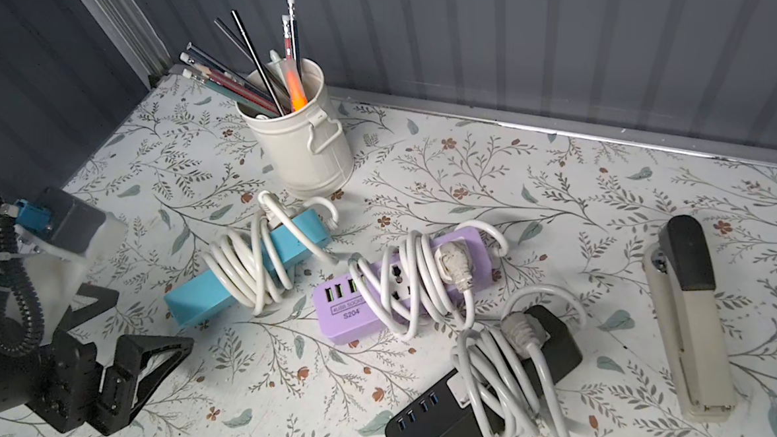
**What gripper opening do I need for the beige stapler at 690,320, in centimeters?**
I'd say 4.9 cm.

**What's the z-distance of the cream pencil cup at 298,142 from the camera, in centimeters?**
45.5 cm or so.

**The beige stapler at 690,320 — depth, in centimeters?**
I'd say 33.9 cm.

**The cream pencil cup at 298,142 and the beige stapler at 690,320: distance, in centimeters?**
About 38.6 cm apart.

